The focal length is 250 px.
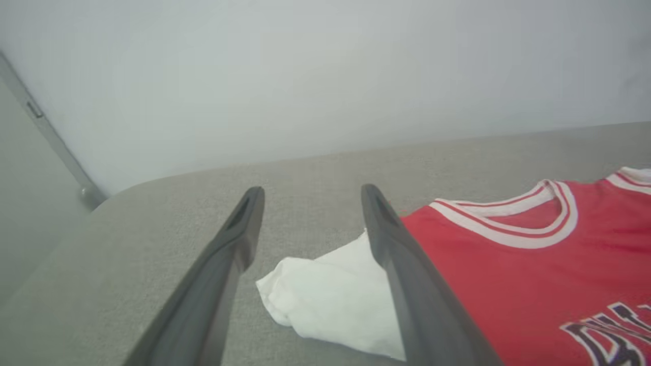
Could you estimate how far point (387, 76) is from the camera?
0.529 metres

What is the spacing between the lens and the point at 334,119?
1.894ft

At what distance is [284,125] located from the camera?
22.75 inches

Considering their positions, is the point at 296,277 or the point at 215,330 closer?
the point at 215,330

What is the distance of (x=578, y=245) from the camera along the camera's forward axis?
0.675 ft

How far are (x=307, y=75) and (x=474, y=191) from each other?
0.386 metres

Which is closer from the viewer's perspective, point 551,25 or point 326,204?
point 326,204

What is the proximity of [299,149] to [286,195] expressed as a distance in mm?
307

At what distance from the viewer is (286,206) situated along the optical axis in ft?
0.993

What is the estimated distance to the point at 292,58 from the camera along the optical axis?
500 millimetres

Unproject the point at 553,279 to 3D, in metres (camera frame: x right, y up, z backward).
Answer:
(0.180, -0.082, -0.185)

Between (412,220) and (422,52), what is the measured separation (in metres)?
0.407

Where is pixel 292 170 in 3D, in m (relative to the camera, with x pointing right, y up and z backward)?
(-0.047, 0.006, -0.380)

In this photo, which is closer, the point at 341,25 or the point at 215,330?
the point at 215,330

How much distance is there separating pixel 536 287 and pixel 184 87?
0.628 meters

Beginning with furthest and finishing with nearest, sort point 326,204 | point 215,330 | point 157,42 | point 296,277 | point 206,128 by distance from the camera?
1. point 206,128
2. point 157,42
3. point 326,204
4. point 296,277
5. point 215,330

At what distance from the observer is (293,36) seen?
478mm

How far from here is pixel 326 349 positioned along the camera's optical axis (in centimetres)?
17.1

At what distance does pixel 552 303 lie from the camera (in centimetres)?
17.2

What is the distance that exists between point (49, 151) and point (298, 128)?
0.566m

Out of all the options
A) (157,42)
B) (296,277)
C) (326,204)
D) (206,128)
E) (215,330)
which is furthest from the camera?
(206,128)

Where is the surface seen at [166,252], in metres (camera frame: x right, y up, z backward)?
(-0.167, -0.083, -0.260)

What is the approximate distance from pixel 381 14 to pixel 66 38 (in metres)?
0.608
